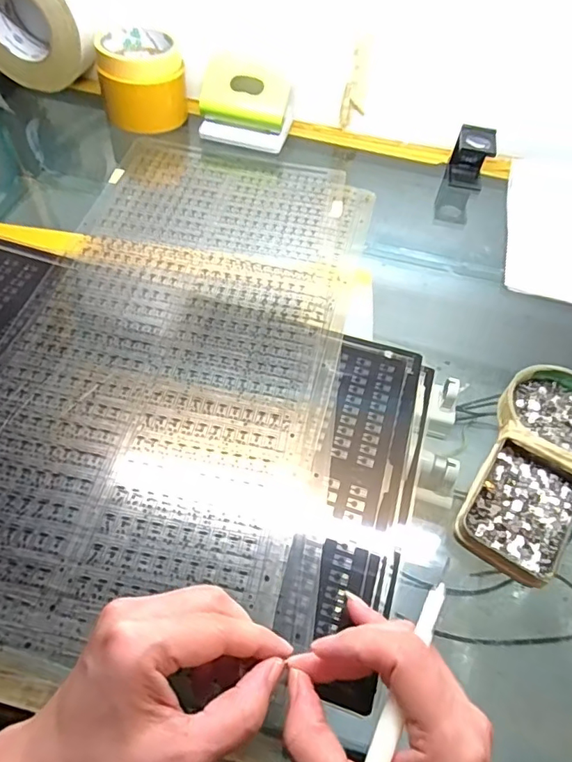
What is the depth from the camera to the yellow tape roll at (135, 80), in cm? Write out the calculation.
Edge pixels: (141, 26), (141, 134)
True span across the line of sight: about 12.6 cm
Apparent span = 134 - 26 = 108 px
Focal length: about 500 px
Distance from the camera = focal length * true span / apparent span = 500 * 12.6 / 108 = 58.3 cm
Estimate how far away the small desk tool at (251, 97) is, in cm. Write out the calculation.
Edge pixels: (245, 54), (245, 149)
True span across the line of sight: about 10.9 cm
Apparent span = 149 - 54 = 95 px
Distance from the camera = focal length * true span / apparent span = 500 * 10.9 / 95 = 57.4 cm
